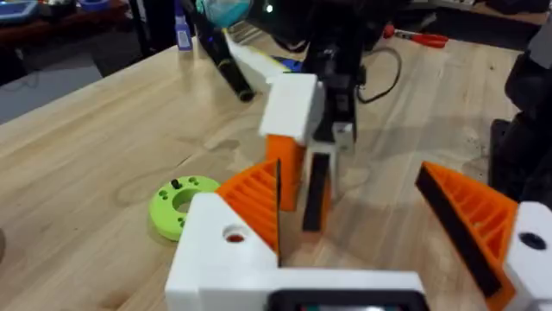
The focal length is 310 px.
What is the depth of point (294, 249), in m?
0.342
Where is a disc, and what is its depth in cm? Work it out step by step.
Position in the image: (179, 205)
Opposite edges: (156, 230), (197, 176)
Apparent span = sqrt((197 - 156)^2 + (230 - 176)^2) = 68 px
True span ≈ 8.4 cm
Depth = focal length * true span / apparent span = 310 * 8.4 / 68 = 38.3 cm
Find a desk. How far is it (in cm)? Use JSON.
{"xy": [103, 148], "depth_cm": 47.2}
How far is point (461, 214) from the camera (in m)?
0.129
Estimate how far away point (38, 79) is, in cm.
138.9
